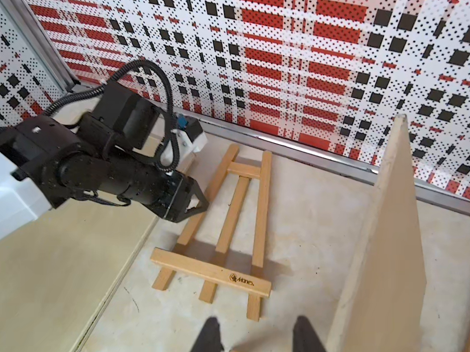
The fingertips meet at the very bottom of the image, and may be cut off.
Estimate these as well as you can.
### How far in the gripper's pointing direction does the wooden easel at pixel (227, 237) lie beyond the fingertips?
Around 0.346 meters to go.

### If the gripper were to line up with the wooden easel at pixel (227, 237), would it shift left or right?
Pretty sure it's left.

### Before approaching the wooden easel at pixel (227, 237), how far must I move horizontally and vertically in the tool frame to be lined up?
Shift 0.044 meters to the left and 0.242 meters down.

